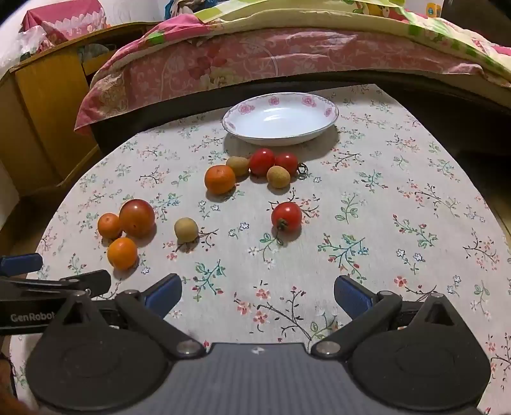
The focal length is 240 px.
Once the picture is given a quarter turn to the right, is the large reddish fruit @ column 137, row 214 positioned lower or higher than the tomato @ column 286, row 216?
higher
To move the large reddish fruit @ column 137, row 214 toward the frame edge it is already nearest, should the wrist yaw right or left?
right
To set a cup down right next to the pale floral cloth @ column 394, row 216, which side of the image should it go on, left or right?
right
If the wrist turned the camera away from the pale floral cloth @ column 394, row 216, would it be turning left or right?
left
